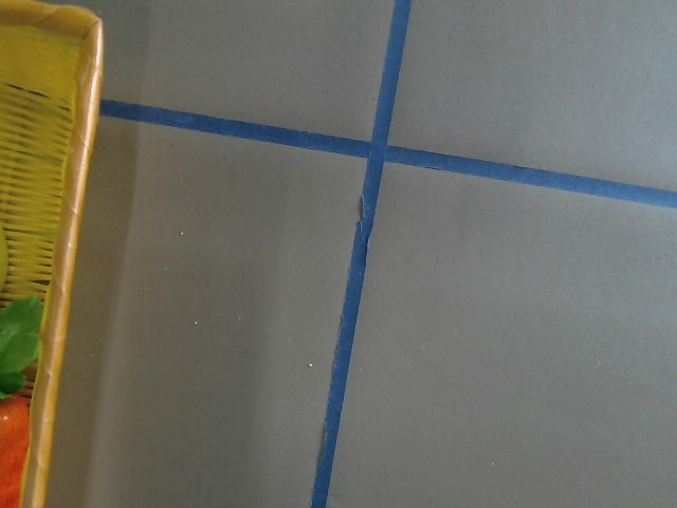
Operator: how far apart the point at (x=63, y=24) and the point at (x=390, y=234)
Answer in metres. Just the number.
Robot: 0.205
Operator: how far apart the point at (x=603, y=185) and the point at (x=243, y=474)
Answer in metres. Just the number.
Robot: 0.296
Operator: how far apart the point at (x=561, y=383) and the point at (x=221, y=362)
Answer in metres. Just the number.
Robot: 0.220
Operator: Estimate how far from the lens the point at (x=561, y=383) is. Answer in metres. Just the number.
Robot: 0.318
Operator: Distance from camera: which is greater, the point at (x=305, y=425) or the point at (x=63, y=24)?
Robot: point at (x=305, y=425)
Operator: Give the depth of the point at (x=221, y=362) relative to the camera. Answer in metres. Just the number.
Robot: 0.314
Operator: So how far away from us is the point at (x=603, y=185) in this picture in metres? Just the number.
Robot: 0.307
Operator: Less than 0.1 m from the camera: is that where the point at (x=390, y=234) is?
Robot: no
